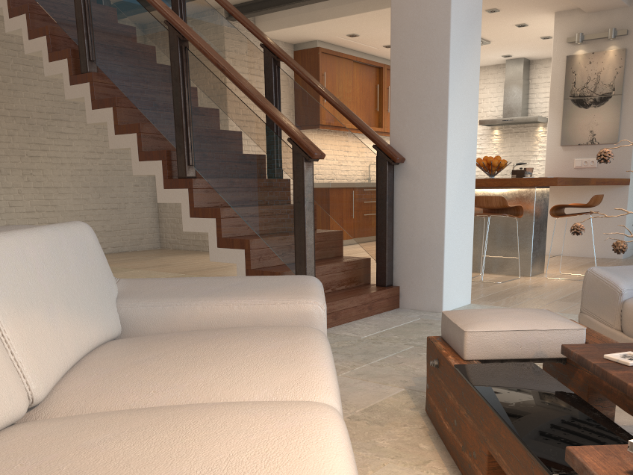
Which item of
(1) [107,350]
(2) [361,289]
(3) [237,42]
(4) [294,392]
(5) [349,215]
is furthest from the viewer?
(3) [237,42]

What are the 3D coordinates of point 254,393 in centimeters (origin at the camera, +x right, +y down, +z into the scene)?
(-14, 35, 144)

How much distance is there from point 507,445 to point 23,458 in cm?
103

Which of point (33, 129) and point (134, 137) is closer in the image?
point (134, 137)

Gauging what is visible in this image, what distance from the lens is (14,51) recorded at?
8196mm

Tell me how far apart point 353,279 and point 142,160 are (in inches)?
66.9

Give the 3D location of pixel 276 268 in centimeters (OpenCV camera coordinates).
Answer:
(-26, 20, 423)

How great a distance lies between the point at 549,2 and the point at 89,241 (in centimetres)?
690

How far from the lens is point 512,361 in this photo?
2219mm

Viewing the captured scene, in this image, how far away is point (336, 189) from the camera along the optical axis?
4892 millimetres

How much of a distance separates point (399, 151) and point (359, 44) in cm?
556

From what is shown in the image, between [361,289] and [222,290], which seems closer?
[222,290]

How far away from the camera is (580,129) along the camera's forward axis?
7873 millimetres

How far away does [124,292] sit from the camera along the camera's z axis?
2.31 metres

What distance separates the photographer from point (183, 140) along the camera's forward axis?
4490 mm

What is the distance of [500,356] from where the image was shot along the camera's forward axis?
2.06 meters

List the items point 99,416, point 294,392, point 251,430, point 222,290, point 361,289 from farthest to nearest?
point 361,289 → point 222,290 → point 294,392 → point 99,416 → point 251,430

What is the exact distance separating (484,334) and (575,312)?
2.66 m

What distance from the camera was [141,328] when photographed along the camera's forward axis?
2.17 metres

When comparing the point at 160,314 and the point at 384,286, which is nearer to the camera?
the point at 160,314

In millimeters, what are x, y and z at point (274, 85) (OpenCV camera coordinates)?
(-313, -1119, 5160)

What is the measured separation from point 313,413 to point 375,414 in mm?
1278

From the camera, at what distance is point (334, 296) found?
168 inches
